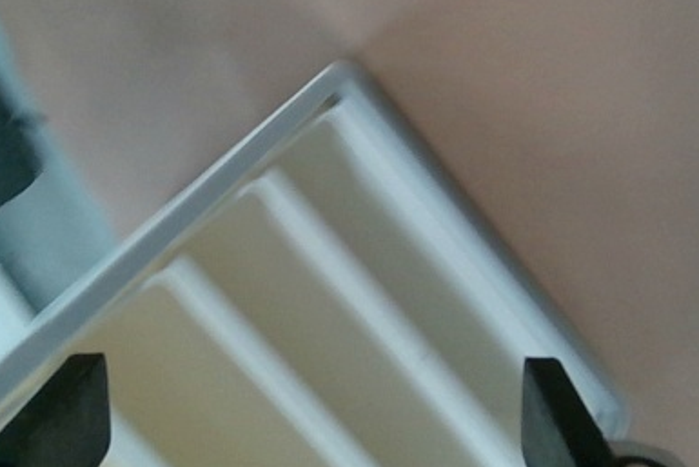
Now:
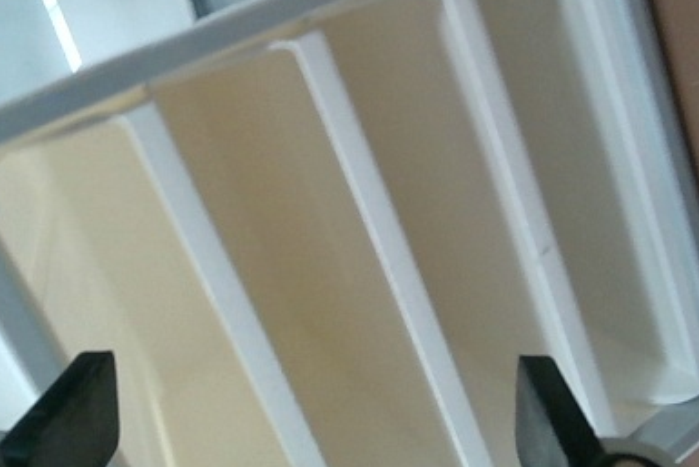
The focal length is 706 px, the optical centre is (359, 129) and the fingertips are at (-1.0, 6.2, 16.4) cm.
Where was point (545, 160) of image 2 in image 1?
[394, 284]
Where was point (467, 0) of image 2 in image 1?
[289, 187]
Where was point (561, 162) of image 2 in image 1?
[407, 280]
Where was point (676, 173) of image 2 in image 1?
[492, 249]
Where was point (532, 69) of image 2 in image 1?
[355, 220]
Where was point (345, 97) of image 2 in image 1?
[221, 298]
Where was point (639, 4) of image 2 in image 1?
[414, 142]
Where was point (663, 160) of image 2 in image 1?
[479, 245]
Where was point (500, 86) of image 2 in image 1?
[335, 242]
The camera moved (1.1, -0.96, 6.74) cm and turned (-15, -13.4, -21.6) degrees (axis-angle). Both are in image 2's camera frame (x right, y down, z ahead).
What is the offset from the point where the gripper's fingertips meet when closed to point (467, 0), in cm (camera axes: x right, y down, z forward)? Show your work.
Same point in image 1: (289, 187)
Lens distortion: small
Without the rotation = (289, 187) rotated by (15, 13.4, 21.6) degrees = (471, 5)
Disparity in y = 5 − 0 = 5 px, too small to triangulate
Estimated depth ≈ 29.0 cm
Right of the camera = (x − centre x) × depth ÷ focal length = (467 − 359) × 29.0 ÷ 706 = 4.4 cm
Down from the camera = (y − centre y) × depth ÷ focal length = (0 − 129) × 29.0 ÷ 706 = -5.3 cm
Offset = (right, down, depth) − fingertips = (4.4, -5.3, 29.0) − (-1.0, 6.2, 16.4) = (5.4, -11.5, 12.6) cm
Is that point where the fingertips would close? no
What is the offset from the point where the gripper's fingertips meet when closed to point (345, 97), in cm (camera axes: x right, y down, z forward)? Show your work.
Same point in image 1: (221, 298)
Lens distortion: small
Without the rotation = (221, 298) rotated by (15, 13.4, 21.6) degrees = (370, 82)
Disparity in x = 370 − 345 = 25 px
Pixels from centre = 370 − 359 = 11 px
Depth = (focal length × move right − pixels from centre × move ahead) ÷ disparity = (706 × 1.1 − 11 × 6.74) ÷ 25 = (776.6 − 74.14) ÷ 25 = 702.46 ÷ 25 = 28.1 cm
Right of the camera = (x − centre x) × depth ÷ focal length = (345 − 359) × 28.1 ÷ 706 = -0.6 cm
Down from the camera = (y − centre y) × depth ÷ focal length = (97 − 129) × 28.1 ÷ 706 = -1.3 cm
Offset = (right, down, depth) − fingertips = (-0.6, -1.3, 28.1) − (-1.0, 6.2, 16.4) = (0.4, -7.5, 11.7) cm
Is that point where the fingertips would close? no
